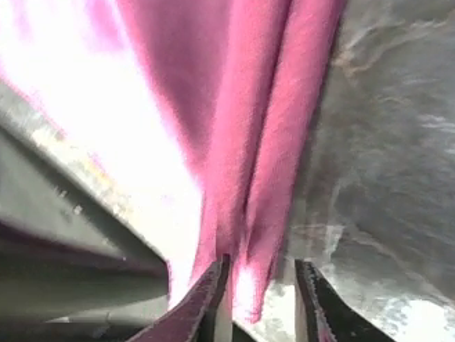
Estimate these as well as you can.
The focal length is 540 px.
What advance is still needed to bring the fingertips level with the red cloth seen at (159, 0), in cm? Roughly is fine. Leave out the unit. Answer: 7
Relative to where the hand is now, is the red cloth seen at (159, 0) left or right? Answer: left
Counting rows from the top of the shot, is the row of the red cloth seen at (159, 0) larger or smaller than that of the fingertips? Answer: smaller
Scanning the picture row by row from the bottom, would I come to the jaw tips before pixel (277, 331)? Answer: no
